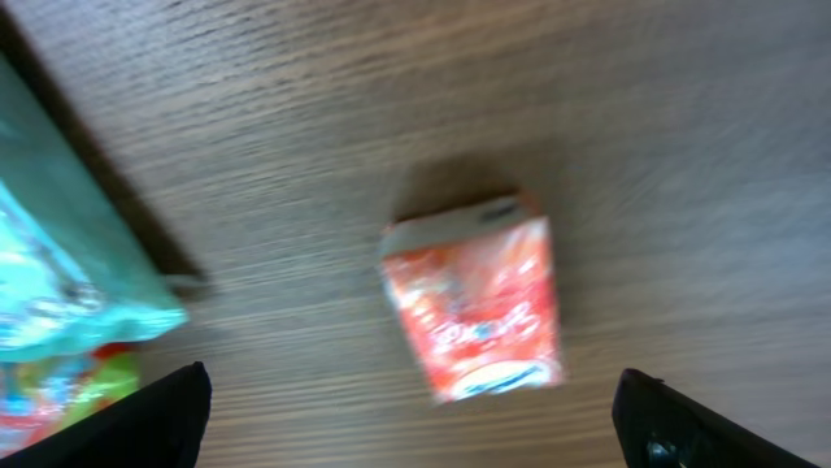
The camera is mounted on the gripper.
- the pale blue packet at (87, 298) lateral side: left
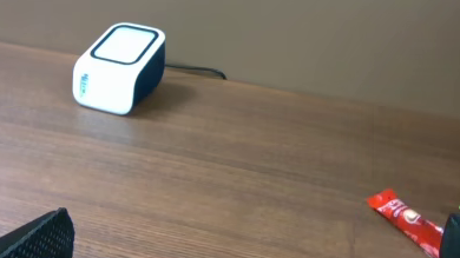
- the small white barcode scanner at (117, 74) lateral side: left
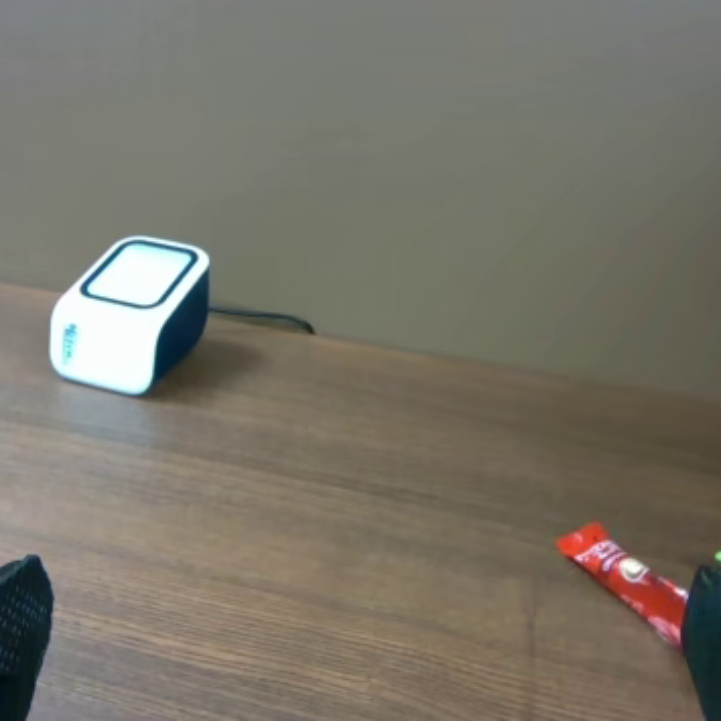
- the small white barcode scanner at (126, 325) lateral side: left
